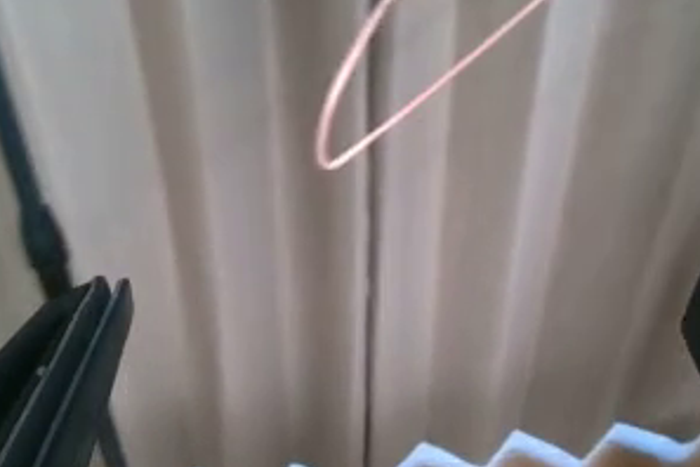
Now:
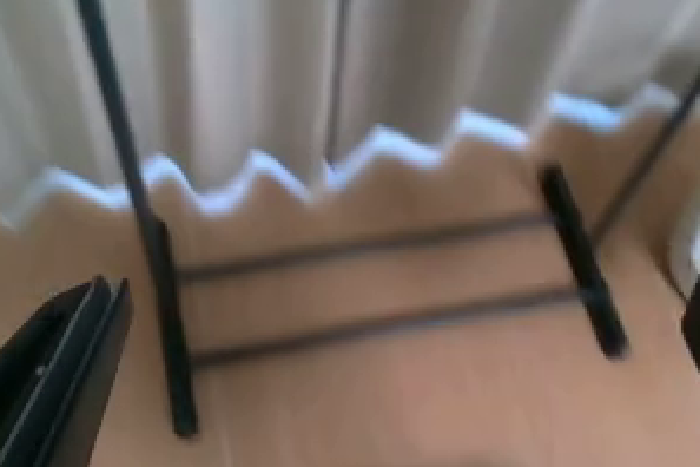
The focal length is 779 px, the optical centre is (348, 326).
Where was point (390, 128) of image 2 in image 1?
[433, 444]
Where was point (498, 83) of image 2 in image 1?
[548, 408]
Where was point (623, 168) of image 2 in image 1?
out of view
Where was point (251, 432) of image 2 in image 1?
out of view
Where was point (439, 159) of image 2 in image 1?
out of view
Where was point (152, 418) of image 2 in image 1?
out of view
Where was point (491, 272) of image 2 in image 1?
out of view
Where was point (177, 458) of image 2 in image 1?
out of view
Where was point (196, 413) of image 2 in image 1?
out of view
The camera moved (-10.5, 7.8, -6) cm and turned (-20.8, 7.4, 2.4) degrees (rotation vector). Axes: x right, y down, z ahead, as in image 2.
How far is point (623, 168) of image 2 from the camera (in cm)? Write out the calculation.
Match in image 1: out of view, so can't triangulate
Depth by eye ≈ 154.8 cm
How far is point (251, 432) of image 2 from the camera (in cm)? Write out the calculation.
Match in image 1: out of view, so can't triangulate
Depth by eye ≈ 125.4 cm
